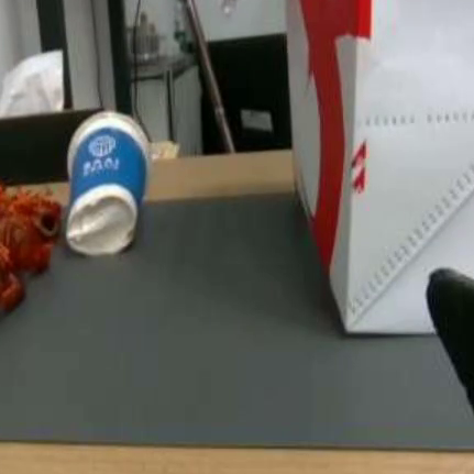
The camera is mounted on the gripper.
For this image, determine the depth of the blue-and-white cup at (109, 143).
0.539 m

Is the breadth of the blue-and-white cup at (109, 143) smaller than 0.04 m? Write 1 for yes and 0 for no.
0

